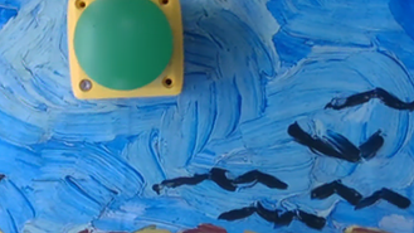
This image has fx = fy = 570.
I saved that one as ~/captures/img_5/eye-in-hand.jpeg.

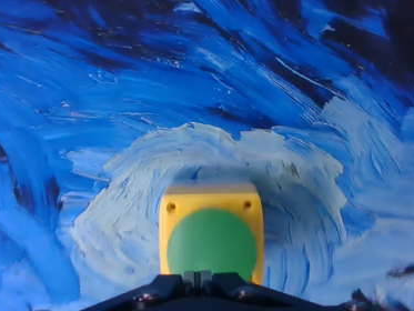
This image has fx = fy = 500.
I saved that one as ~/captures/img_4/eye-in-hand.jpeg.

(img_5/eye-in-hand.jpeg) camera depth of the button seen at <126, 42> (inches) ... 13.3
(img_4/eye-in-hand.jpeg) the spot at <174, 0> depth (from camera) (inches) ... 15.7
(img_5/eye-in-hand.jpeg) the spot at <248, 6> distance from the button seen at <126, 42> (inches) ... 5.0
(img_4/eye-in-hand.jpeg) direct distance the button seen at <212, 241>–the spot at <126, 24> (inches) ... 7.4
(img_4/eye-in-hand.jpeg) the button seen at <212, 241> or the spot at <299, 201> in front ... button seen at <212, 241>
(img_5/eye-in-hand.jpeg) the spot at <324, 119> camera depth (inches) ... 17.1
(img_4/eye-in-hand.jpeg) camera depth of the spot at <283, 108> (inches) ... 15.9
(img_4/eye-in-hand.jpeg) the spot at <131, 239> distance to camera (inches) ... 16.5
